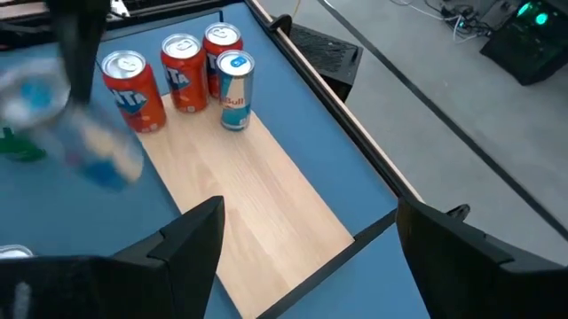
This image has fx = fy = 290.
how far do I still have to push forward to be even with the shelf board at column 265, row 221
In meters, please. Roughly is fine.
0.28m
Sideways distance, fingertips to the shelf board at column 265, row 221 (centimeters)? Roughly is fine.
Left 4cm
